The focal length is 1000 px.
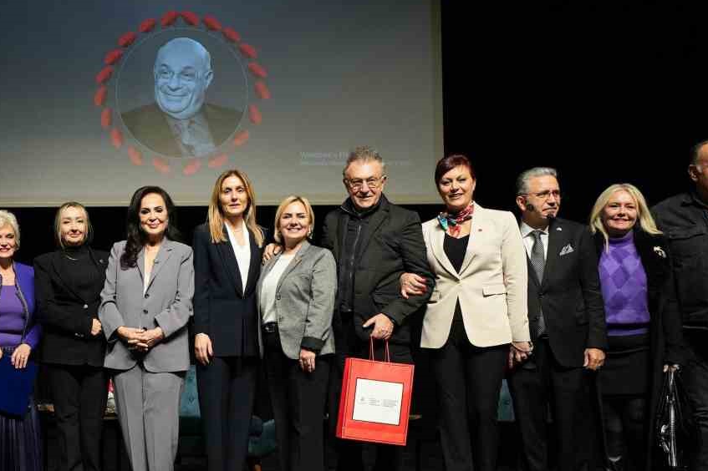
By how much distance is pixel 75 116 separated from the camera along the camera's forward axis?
596 cm

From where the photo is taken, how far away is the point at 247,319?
4.11 metres

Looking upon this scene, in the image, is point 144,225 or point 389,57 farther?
point 389,57

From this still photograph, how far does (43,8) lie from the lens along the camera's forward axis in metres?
5.95

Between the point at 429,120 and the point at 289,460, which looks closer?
the point at 289,460

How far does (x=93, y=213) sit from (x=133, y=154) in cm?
66

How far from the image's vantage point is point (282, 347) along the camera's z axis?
158 inches

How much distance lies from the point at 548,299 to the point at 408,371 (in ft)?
2.09

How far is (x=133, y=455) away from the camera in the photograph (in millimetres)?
4165

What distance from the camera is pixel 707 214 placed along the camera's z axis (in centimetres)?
425

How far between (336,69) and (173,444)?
279 centimetres

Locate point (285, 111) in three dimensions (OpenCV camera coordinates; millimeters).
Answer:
(-415, -748, 6071)

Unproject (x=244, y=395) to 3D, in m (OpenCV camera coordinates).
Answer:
(-0.45, 0.67, 4.14)

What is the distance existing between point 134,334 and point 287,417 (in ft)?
2.36

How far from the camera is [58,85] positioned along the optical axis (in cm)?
596

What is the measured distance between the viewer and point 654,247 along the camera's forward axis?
13.7 feet

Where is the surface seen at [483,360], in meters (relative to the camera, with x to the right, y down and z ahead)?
(0.51, 0.50, 4.08)

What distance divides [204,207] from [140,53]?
3.40ft

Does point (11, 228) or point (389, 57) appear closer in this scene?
point (11, 228)

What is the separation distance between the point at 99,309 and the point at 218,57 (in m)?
2.33

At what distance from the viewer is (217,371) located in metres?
4.11
